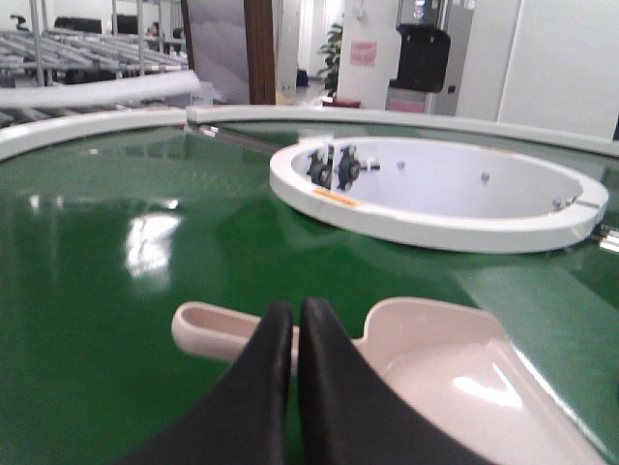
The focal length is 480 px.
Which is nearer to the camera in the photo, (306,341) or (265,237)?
(306,341)

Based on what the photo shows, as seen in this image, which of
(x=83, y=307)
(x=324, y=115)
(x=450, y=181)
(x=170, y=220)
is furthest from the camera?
(x=324, y=115)

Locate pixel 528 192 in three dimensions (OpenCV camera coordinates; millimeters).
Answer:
(492, -41, 1016)

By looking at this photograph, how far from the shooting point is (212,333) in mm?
274

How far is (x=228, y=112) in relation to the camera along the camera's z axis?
58.29 inches

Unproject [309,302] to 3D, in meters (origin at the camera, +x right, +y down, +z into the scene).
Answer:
(0.004, 0.024, 0.127)

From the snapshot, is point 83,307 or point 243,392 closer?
point 243,392

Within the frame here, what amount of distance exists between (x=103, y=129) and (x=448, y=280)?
922 millimetres

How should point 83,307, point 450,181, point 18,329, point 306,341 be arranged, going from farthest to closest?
point 450,181
point 83,307
point 18,329
point 306,341

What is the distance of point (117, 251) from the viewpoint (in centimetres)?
56.6

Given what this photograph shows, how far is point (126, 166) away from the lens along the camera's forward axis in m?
0.912

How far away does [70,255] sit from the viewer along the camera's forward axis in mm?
549

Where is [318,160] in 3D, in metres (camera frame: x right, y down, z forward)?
(0.050, -0.108, 1.010)

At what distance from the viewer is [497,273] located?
0.576m

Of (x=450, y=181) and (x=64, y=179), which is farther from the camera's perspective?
(x=450, y=181)

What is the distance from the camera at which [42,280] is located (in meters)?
0.490

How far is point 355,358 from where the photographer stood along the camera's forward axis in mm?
95

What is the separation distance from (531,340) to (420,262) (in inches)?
6.71

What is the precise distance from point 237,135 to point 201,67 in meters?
1.006

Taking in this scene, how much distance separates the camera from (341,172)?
1.094 metres

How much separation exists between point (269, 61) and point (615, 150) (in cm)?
124.3

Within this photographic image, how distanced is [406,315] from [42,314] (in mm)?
320

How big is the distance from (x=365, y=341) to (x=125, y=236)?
1.282 ft
